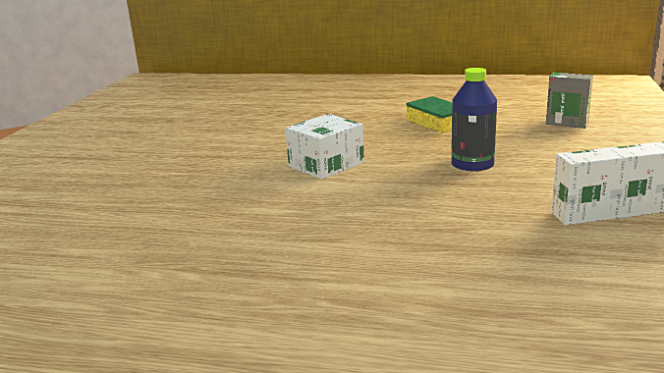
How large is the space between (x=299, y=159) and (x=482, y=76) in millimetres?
301

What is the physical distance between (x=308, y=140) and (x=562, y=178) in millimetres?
365

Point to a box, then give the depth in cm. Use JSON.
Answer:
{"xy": [325, 145], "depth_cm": 93.8}

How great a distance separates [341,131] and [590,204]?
0.37 meters

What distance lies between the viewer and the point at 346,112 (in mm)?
1250

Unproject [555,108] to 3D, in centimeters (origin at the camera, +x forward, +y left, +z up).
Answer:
(110.3, -39.1, 13.7)

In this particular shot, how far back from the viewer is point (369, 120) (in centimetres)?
119.7

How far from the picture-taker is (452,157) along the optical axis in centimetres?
97.1

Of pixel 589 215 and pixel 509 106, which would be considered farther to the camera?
pixel 509 106

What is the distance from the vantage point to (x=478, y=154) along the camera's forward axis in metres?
0.94

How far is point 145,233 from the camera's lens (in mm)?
827

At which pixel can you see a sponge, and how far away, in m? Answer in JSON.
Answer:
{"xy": [430, 114], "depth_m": 1.118}

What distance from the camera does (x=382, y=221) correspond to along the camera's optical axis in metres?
0.82

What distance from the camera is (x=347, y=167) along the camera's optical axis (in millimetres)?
981

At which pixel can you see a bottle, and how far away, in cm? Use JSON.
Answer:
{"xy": [473, 124], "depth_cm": 92.0}

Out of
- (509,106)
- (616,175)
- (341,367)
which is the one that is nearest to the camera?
(341,367)

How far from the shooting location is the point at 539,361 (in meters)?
0.56

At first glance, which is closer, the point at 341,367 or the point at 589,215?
the point at 341,367

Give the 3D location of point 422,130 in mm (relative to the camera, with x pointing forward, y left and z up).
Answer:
(1131, -162, 101)

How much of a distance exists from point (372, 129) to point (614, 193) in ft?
1.57
